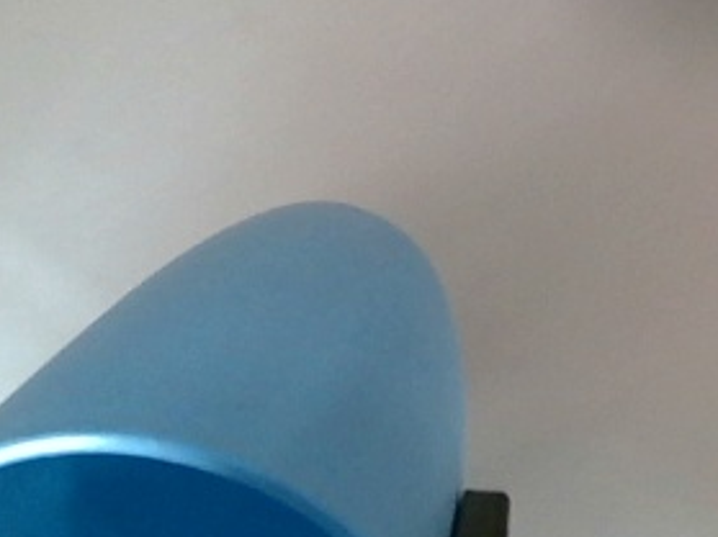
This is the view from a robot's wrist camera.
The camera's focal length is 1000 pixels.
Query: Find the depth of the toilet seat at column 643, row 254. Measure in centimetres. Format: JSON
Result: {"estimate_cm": null}
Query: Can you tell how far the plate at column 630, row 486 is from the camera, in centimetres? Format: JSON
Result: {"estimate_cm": null}
Query: Does this frame include the cup? Format: JSON
Result: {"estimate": true}
Query: How far into the scene is the surface at column 21, row 73, counting from the camera, in centimetres? Format: JSON
Result: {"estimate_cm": 51}
